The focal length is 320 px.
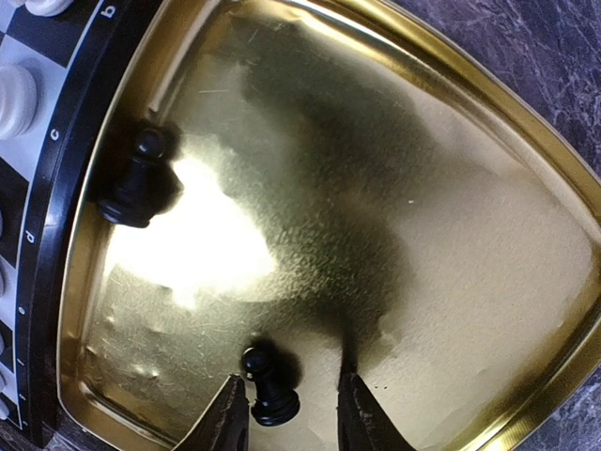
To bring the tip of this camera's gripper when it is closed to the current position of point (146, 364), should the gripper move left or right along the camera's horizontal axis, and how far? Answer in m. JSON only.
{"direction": "left", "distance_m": 0.052}

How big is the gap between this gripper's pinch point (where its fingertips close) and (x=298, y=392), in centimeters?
0.5

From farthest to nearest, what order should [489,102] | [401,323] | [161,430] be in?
[161,430] > [401,323] > [489,102]

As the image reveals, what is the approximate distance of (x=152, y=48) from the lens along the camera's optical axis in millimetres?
59

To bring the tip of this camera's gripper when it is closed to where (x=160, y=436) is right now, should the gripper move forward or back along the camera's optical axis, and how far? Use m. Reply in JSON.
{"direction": "forward", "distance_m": 0.019}

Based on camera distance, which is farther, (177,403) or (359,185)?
(177,403)

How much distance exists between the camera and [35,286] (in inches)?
2.98

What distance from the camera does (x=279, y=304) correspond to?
87 millimetres

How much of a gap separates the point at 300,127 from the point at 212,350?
71 millimetres

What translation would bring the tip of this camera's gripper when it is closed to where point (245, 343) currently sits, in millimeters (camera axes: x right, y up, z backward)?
(-14, 17, 2)

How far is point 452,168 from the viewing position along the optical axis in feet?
0.24

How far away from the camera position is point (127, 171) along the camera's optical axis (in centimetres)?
7.1

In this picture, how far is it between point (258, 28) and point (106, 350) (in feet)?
0.38

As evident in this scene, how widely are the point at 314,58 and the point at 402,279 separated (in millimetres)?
60

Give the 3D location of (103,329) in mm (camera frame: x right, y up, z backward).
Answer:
(-66, -36, -96)

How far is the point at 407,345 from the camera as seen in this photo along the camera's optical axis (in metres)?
0.09

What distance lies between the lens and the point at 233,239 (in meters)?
0.08

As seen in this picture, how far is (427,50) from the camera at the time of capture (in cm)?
6.1

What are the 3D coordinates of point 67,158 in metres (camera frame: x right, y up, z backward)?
(-0.054, 0.016, -0.063)

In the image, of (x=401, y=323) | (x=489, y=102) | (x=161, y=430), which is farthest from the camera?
(x=161, y=430)

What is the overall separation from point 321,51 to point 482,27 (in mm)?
44

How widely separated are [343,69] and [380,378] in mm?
90

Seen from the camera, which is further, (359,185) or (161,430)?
(161,430)

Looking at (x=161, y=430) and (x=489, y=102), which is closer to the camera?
(x=489, y=102)

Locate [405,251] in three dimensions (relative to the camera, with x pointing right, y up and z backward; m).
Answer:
(0.029, -0.006, -0.080)

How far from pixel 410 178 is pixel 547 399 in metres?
0.11

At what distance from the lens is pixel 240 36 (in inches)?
2.61
